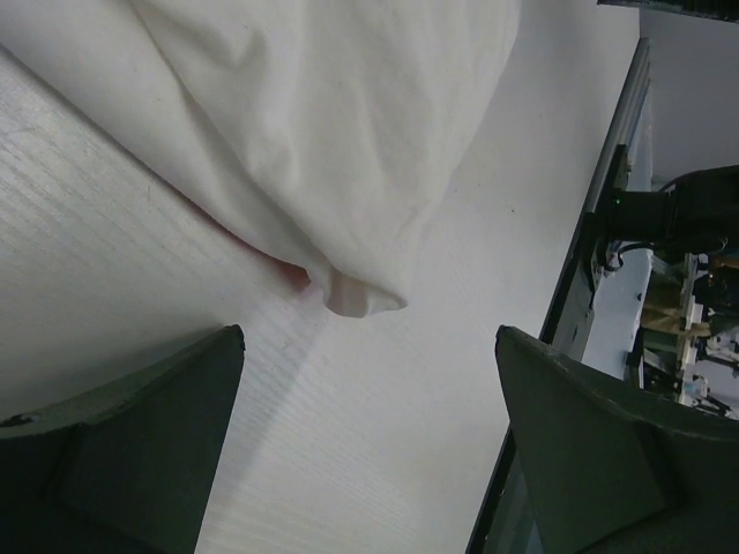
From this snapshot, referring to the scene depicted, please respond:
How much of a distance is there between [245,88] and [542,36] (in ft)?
0.955

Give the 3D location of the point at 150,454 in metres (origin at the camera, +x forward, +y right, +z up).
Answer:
(0.088, -0.044, -0.033)

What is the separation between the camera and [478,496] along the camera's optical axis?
0.357 metres

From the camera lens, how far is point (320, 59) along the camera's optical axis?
0.138 metres

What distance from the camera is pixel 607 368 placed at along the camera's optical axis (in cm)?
74.9

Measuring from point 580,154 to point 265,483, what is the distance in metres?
0.431

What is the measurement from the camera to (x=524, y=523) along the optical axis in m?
0.444

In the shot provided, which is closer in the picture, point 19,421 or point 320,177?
point 19,421

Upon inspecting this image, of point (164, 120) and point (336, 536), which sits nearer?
point (164, 120)

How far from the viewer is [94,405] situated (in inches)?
3.25

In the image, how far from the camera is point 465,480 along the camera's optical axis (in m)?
0.333

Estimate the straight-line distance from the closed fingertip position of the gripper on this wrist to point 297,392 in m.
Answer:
0.048

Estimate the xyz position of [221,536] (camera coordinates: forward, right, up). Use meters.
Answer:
(0.158, -0.054, -0.089)

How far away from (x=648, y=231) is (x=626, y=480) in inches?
21.17

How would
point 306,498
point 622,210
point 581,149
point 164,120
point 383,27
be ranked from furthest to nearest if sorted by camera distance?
point 622,210 → point 581,149 → point 306,498 → point 383,27 → point 164,120

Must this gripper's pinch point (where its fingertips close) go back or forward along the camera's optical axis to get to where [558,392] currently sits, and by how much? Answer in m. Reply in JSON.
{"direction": "back", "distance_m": 0.051}

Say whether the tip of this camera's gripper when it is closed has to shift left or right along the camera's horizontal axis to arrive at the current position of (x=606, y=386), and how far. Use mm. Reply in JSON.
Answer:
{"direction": "right", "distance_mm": 50}

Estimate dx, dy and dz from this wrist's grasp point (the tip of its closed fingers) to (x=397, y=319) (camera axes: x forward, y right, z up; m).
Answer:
(0.080, 0.014, 0.000)

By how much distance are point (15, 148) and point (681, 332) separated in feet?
11.449

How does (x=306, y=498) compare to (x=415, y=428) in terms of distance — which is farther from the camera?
(x=415, y=428)

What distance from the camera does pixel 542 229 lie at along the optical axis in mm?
390

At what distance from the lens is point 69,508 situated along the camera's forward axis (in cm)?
6.6

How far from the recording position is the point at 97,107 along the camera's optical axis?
0.108 m

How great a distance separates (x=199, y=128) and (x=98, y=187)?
33 millimetres

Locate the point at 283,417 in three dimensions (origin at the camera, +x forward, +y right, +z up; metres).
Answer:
(0.174, -0.035, -0.051)

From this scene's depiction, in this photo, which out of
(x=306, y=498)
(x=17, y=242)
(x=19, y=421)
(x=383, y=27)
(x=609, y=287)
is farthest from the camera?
(x=609, y=287)
